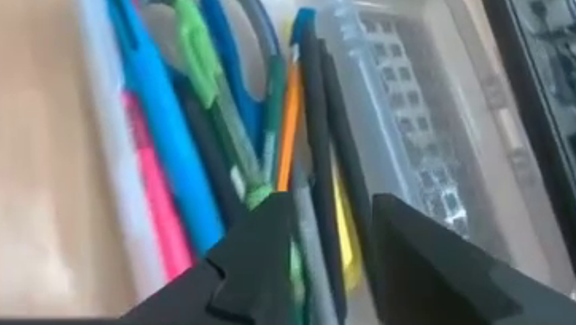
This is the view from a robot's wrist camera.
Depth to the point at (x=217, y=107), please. 20.3 cm
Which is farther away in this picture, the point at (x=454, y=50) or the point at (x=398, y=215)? the point at (x=454, y=50)
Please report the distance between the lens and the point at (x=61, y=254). 17.6 cm
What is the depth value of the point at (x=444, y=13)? 35.3 cm
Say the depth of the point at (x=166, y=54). 21.7 cm
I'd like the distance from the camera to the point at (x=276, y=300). 7.7 cm
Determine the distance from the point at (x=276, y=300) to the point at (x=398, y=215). 3.0 cm
